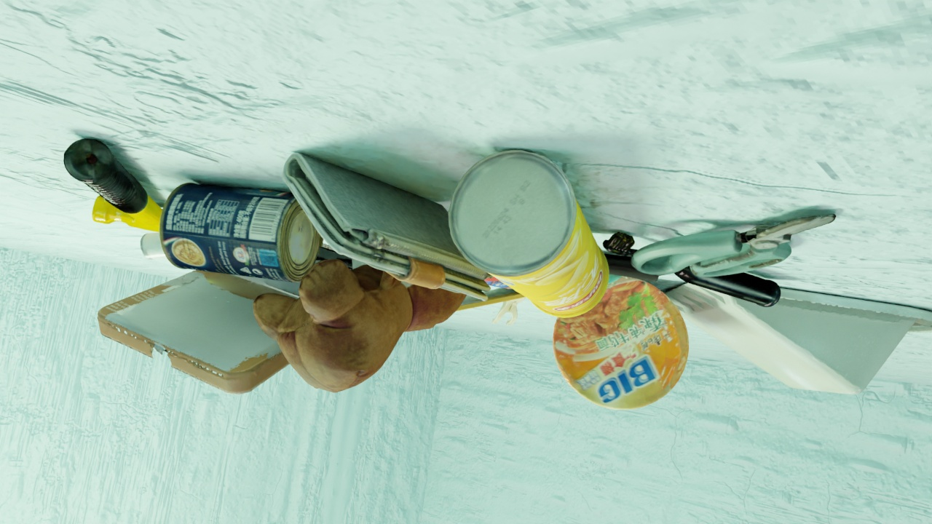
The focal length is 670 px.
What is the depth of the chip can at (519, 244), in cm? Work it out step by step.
Opposite edges: (459, 182), (608, 282)
Actual size across the line of sight ≈ 12.1 cm
Size in the image = √((608 - 459)² + (282 - 182)²) = 179 px
Depth = focal length · actual size / size in the image = 670 · 12.1 / 179 = 45.3 cm
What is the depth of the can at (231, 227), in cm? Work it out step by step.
Opposite edges: (160, 222), (322, 241)
Actual size across the line of sight ≈ 13.8 cm
Size in the image = √((322 - 160)² + (241 - 222)²) = 163 px
Depth = focal length · actual size / size in the image = 670 · 13.8 / 163 = 56.7 cm
